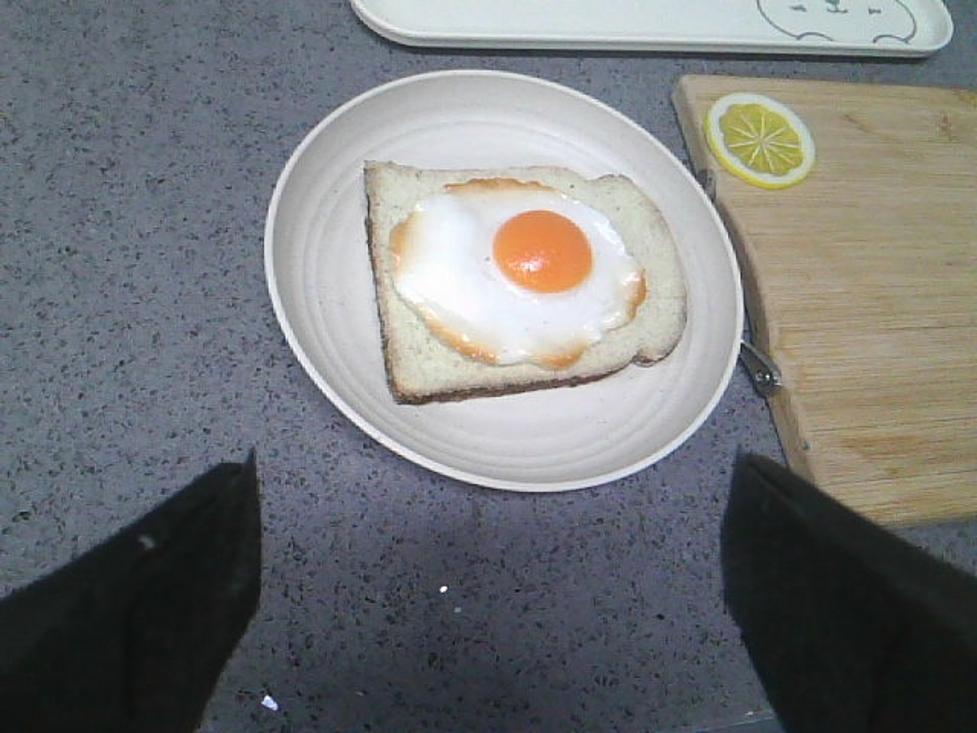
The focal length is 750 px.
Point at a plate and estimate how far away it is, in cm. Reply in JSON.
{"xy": [565, 439], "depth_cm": 29.7}
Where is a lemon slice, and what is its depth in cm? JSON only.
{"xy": [757, 136], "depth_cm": 38.5}
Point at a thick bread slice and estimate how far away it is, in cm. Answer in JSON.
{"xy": [425, 370], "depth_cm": 28.5}
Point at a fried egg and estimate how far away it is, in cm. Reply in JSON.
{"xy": [521, 275], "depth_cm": 30.3}
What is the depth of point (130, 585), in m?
0.074
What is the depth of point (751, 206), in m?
0.365
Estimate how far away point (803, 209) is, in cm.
37.4
